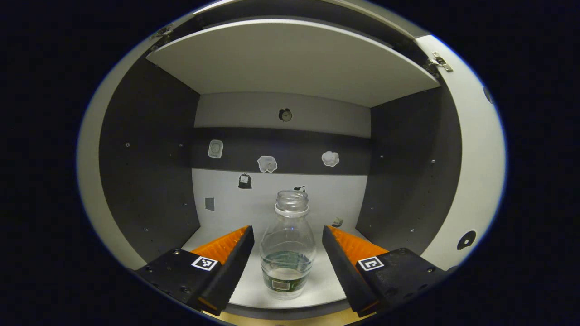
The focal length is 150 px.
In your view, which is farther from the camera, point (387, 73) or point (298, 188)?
point (298, 188)

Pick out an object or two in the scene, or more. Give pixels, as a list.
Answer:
- bottle (287,247)
- cabinet (149,158)

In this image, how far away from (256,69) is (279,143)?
0.19 metres

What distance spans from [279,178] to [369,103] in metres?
0.33

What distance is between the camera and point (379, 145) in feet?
1.05

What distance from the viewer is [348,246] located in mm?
101

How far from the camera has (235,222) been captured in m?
0.34

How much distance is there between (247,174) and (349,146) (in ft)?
0.86

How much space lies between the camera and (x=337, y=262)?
88 mm

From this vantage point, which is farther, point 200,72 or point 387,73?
point 200,72

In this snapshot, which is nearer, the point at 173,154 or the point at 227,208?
the point at 173,154

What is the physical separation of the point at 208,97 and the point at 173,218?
13.50 inches

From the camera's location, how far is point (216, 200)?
32.8 centimetres

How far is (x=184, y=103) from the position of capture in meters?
0.24

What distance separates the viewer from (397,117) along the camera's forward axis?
24.8cm

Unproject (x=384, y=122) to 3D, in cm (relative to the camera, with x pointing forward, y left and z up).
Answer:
(29.7, -24.1, 12.5)

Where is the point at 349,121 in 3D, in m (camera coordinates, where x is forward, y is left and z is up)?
(0.339, -0.157, 0.132)

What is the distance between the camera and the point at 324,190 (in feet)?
1.15
